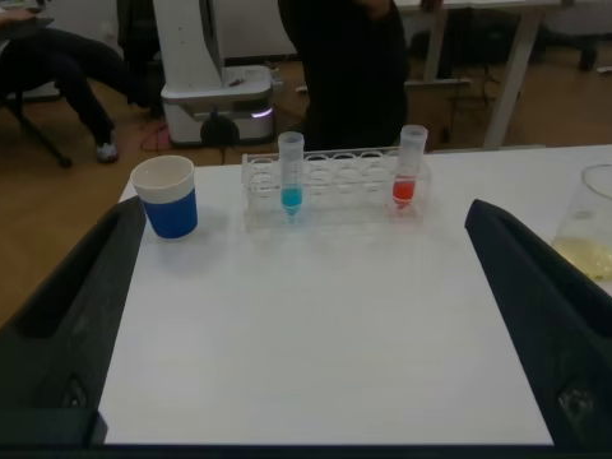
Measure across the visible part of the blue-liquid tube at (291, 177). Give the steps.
True size ≈ 11.3 cm
Opposite edges: (291, 133), (291, 217)
Size in the image = 217 − 133 = 84 px
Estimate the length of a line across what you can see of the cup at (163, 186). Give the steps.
True size ≈ 10.6 cm
Opposite edges: (162, 157), (167, 239)
Size in the image = √((167 − 162)² + (239 − 157)²) = 82 px
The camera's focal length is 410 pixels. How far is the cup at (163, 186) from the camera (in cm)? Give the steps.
Depth = focal length × true size ÷ size in the image = 410 × 10.6 ÷ 82 = 53.0 cm
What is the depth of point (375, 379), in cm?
38.4
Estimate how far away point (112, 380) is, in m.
0.396
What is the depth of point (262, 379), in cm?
39.0
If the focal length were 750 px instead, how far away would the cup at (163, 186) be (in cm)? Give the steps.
Depth = focal length × true size ÷ size in the image = 750 × 10.6 ÷ 82 = 97.0 cm
